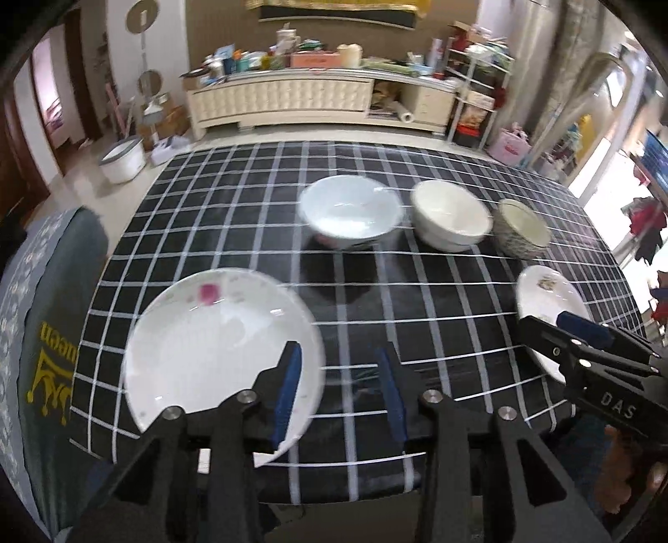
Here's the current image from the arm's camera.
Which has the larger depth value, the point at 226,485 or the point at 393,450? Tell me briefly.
The point at 393,450.
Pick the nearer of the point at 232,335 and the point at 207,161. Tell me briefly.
Should be the point at 232,335.
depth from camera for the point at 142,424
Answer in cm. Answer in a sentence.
It's about 13.6 cm away.
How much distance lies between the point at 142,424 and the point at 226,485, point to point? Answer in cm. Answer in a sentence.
They're about 17.7 cm apart.
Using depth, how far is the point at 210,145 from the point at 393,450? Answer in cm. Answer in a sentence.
The distance is about 169.6 cm.
